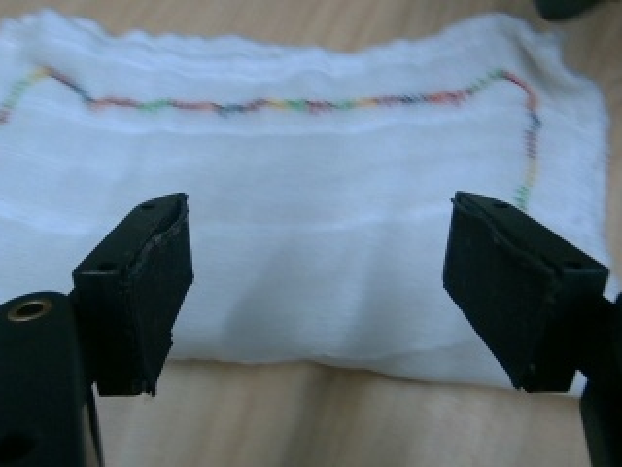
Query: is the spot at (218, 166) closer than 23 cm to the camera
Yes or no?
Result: yes
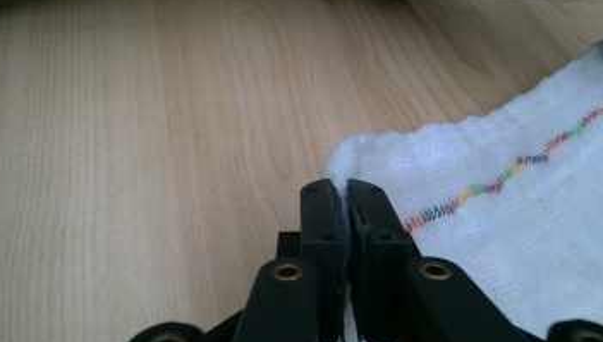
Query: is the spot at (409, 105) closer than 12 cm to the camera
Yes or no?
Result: no
